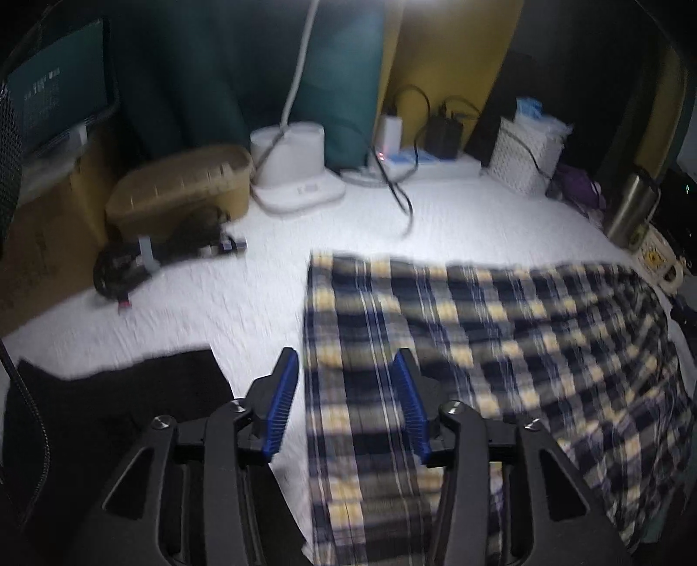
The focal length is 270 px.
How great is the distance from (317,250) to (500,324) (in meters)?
0.168

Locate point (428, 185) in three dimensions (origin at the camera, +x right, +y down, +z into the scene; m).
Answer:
(0.117, -0.144, 0.344)

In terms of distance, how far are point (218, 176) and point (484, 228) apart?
11.72 inches

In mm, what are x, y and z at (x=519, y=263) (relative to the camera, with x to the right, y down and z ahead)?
(191, -26, 249)

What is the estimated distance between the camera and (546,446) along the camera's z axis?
0.167ft

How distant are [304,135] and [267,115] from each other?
0.057 meters

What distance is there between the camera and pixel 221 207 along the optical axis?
0.749 ft

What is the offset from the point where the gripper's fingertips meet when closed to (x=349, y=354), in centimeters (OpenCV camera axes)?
(0.2, 0.7, 3.3)

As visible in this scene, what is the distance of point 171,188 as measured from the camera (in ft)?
0.654

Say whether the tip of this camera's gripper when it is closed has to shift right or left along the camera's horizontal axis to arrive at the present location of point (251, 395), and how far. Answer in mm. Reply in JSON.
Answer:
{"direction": "left", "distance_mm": 32}

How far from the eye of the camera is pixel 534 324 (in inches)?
7.23

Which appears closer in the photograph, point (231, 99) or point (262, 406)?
point (262, 406)

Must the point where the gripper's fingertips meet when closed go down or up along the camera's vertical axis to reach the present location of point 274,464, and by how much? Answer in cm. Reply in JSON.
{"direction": "down", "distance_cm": 6.3}

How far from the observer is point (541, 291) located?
203mm

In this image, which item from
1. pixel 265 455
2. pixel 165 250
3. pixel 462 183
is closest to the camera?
pixel 265 455

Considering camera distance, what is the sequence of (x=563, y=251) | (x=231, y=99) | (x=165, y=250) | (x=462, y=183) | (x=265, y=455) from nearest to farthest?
(x=265, y=455)
(x=165, y=250)
(x=231, y=99)
(x=563, y=251)
(x=462, y=183)

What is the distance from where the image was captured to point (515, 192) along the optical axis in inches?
14.31

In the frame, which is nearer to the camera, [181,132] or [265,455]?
[265,455]

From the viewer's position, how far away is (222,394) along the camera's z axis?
0.138m

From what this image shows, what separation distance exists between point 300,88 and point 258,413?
11.92 inches

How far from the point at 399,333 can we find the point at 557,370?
13.9 cm

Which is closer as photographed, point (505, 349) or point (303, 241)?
point (505, 349)

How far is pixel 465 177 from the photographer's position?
373mm

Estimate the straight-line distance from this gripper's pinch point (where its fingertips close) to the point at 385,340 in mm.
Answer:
49

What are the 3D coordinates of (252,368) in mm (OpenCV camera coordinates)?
(-60, 52, 158)

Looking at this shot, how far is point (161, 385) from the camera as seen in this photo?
120 millimetres

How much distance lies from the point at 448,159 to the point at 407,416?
1.267 ft
